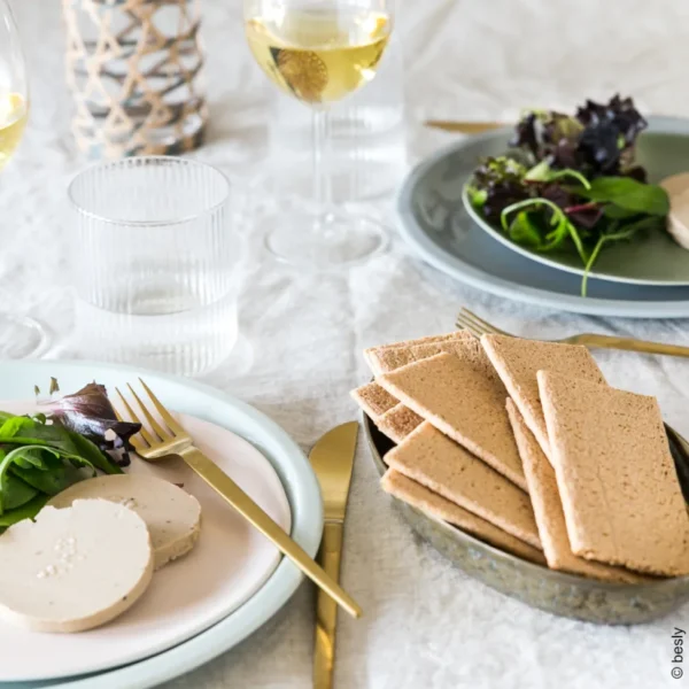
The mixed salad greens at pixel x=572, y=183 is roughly 11.6 cm across.
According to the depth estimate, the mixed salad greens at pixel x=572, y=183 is 107.8 cm from the camera.
